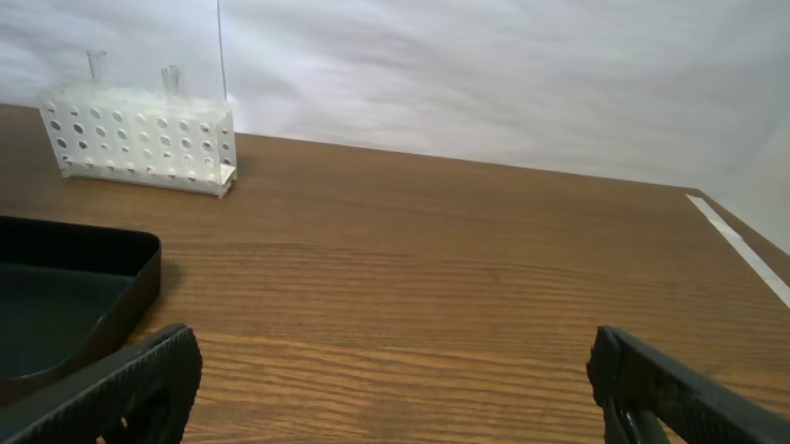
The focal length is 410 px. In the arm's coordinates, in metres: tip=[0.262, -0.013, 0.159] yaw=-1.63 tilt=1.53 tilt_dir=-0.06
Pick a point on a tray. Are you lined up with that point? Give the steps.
Tray: at (74, 290)
Going straight down, the gripper lands: below the picture
Error right in the picture ≈ -0.233 m
Error up in the picture ≈ 0.167 m
Picture right, in the arm's axes = (cos(yaw), sin(yaw)) = (cos(-1.63), sin(-1.63)) = (-0.059, -0.998)
Picture up, in the arm's axes = (-sin(yaw), cos(yaw)) = (0.998, -0.059)
Move = error right * picture right + error up * picture up = -0.233 * (-0.059, -0.998) + 0.167 * (0.998, -0.059) = (0.180, 0.223) m
Goal = tip + move = (0.262, -0.013) + (0.180, 0.223) = (0.442, 0.210) m
Distance to move = sqrt(0.180^2 + 0.223^2) = 0.287 m
Lined up (within 0.02 m)? 0.287 >= 0.02, so no
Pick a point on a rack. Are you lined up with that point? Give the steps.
Rack: at (137, 139)
Going straight down, the gripper lands: below the picture
Error right in the picture ≈ -0.264 m
Error up in the picture ≈ 0.330 m
Picture right, in the arm's axes = (cos(yaw), sin(yaw)) = (cos(-1.63), sin(-1.63)) = (-0.059, -0.998)
Picture up, in the arm's axes = (-sin(yaw), cos(yaw)) = (0.998, -0.059)
Move = error right * picture right + error up * picture up = -0.264 * (-0.059, -0.998) + 0.330 * (0.998, -0.059) = (0.345, 0.244) m
Goal = tip + move = (0.262, -0.013) + (0.345, 0.244) = (0.607, 0.231) m
Distance to move = sqrt(0.345^2 + 0.244^2) = 0.423 m
Lined up (within 0.02 m)? 0.423 >= 0.02, so no
